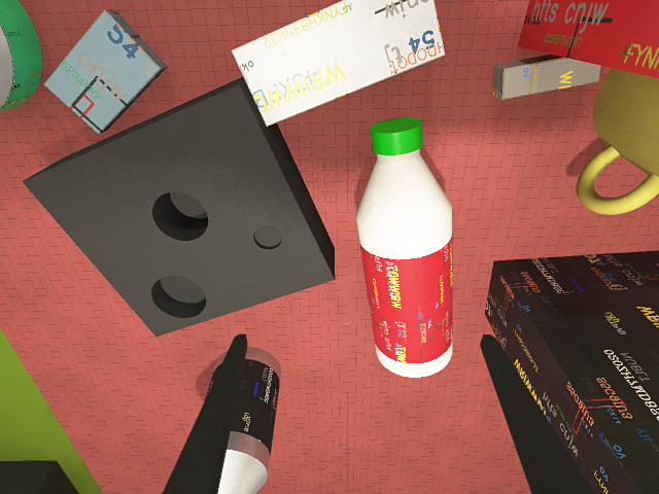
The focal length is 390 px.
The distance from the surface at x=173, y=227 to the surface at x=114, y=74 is 98 millimetres.
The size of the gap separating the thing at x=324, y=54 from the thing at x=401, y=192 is 23 millimetres.
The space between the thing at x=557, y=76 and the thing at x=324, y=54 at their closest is 39 millimetres.
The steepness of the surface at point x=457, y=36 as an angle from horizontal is 0°.
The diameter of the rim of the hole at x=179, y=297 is 39 millimetres.
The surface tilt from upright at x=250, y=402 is 0°.
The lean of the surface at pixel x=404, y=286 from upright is 78°.
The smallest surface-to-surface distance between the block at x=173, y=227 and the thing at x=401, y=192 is 21 millimetres.
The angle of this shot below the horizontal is 58°.
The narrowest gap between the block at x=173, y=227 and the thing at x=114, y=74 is 4 millimetres.
